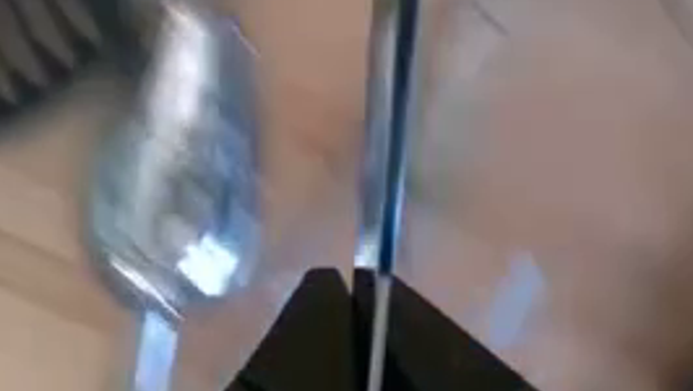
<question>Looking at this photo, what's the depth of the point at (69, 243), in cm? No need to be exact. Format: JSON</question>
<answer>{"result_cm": 32}</answer>
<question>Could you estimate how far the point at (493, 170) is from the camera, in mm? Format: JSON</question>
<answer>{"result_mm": 318}</answer>
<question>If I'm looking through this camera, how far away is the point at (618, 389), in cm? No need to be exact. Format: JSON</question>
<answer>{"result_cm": 35}</answer>
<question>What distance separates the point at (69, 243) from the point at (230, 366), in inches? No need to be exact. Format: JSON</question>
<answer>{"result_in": 3}</answer>
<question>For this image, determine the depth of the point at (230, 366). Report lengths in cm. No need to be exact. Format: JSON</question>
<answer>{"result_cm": 34}</answer>
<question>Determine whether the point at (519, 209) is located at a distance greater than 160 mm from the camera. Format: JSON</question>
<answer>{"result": true}</answer>
